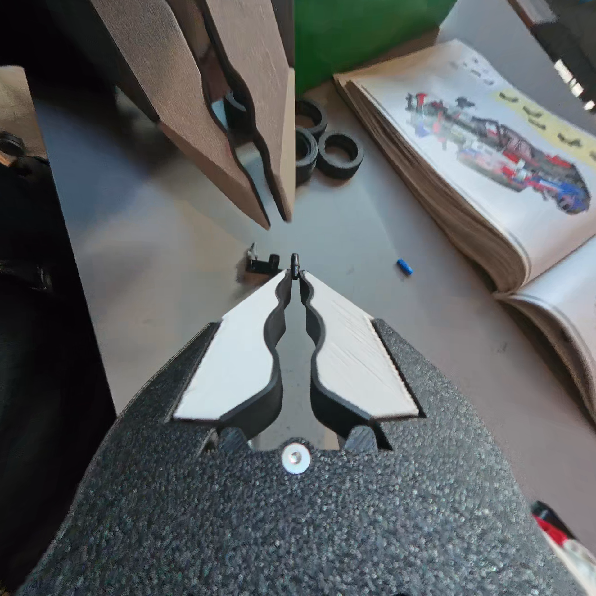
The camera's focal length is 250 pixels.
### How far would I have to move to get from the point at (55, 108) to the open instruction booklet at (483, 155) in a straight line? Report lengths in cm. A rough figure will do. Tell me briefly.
The distance is about 36 cm.

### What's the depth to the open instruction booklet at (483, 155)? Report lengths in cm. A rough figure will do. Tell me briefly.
Roughly 22 cm from the viewpoint.

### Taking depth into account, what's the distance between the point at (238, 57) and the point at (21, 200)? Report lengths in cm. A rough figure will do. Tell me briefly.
Around 19 cm, point to point.

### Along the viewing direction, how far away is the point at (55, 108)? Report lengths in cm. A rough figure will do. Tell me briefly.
20 cm or so.

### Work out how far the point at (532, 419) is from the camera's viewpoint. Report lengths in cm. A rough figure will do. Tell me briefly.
Estimated at 20 cm.

